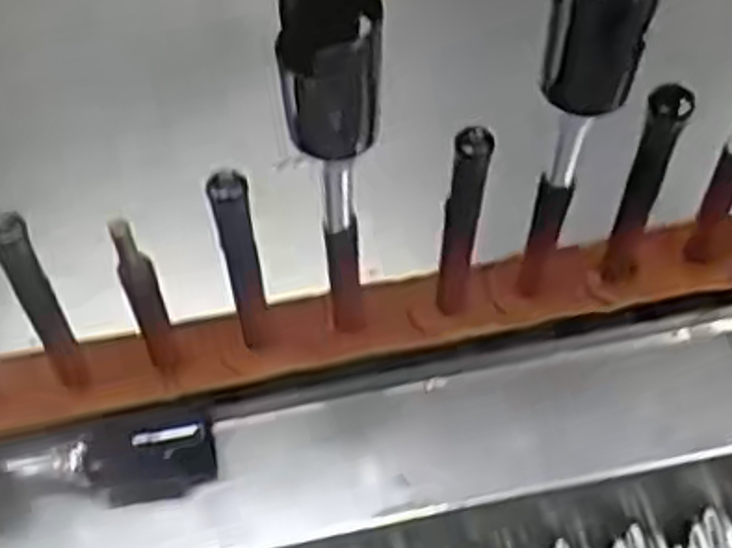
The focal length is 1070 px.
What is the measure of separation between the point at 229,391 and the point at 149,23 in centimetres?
59.5

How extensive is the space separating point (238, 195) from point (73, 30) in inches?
26.44

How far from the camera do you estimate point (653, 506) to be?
2.187 ft

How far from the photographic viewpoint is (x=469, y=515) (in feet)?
2.114

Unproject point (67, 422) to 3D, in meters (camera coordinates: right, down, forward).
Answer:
(-0.159, 0.080, 0.568)

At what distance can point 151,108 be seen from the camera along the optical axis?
3.657 feet

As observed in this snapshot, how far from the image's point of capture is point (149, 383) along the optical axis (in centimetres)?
58.2

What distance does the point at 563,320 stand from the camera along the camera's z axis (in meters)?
0.606

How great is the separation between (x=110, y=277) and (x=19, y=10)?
11.21 inches

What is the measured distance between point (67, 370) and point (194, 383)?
67 millimetres

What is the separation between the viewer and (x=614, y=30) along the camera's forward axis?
0.442 meters

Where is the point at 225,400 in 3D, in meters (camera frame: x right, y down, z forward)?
(-0.078, 0.071, 0.593)

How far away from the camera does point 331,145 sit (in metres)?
0.458

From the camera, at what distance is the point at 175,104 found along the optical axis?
3.642 ft

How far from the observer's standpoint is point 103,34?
1.092 meters

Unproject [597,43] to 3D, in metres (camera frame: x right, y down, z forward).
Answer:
(0.093, -0.091, 0.446)
